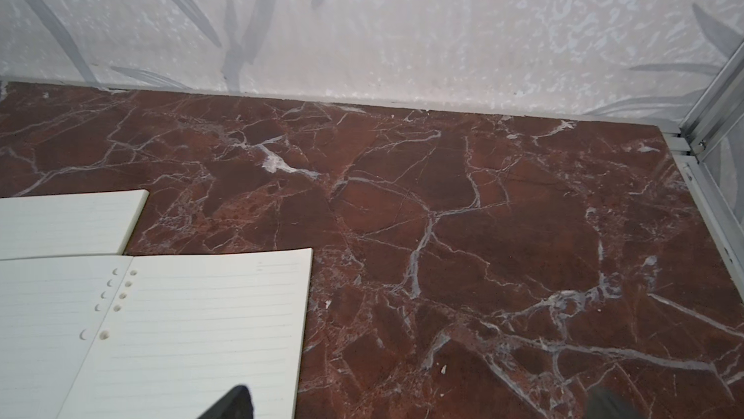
<question>I'm aiming for the notebook at (62, 224): left or right from here?</question>
<answer>left</answer>
<question>the depth at the notebook at (62, 224)? Report lengths in cm.</question>
<answer>30.6 centimeters</answer>
